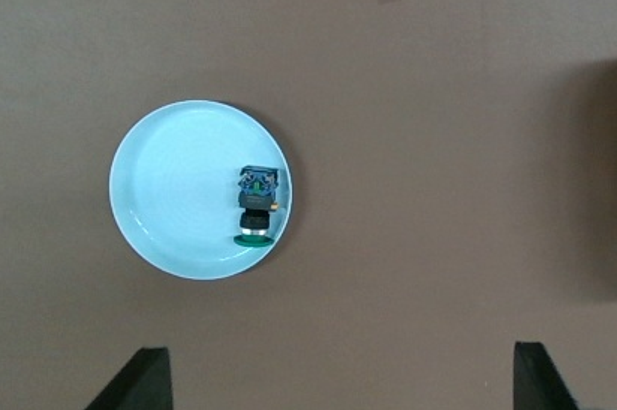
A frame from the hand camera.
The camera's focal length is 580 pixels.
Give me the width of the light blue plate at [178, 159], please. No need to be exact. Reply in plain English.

Looks like 18 centimeters.

